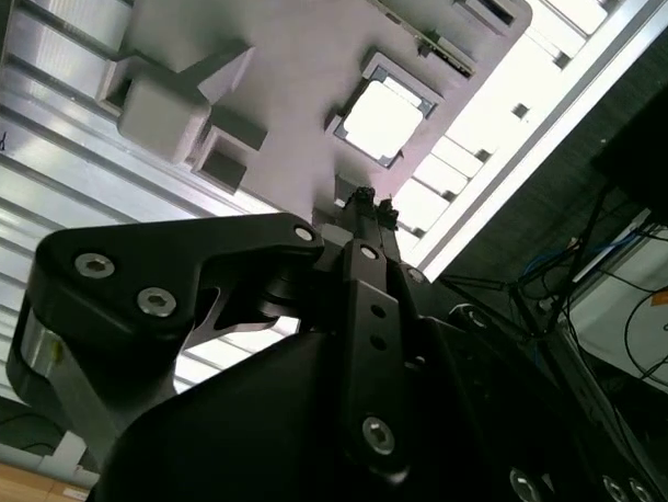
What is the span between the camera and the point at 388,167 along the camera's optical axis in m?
0.314

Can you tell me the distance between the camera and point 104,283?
0.236ft

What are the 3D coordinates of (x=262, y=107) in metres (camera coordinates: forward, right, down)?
(0.304, -0.050, -0.100)

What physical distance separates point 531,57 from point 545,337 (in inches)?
37.72

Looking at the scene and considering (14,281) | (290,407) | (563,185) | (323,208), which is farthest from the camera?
(563,185)

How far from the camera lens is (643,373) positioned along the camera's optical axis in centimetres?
145.5

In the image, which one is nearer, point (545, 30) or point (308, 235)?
point (308, 235)

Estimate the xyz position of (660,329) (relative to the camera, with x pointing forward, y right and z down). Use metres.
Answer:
(1.346, 1.022, 0.245)

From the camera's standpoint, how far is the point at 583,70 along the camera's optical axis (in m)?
0.295

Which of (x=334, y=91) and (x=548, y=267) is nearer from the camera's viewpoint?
(x=334, y=91)

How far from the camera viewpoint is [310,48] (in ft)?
0.930

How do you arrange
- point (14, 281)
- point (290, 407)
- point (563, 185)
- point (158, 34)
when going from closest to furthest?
point (290, 407) < point (158, 34) < point (14, 281) < point (563, 185)

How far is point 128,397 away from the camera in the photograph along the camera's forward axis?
6.9cm

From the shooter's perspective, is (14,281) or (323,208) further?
(14,281)

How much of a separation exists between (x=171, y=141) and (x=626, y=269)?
4.519 ft

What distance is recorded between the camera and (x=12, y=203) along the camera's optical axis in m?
0.355

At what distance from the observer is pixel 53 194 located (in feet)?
1.147

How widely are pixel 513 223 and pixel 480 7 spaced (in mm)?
1153

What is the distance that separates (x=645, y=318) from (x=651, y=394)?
439 mm

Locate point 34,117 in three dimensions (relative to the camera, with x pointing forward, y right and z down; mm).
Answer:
(317, -222, -99)

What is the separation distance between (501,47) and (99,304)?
293 millimetres

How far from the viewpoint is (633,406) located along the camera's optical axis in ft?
5.286

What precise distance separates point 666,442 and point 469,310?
2136 millimetres
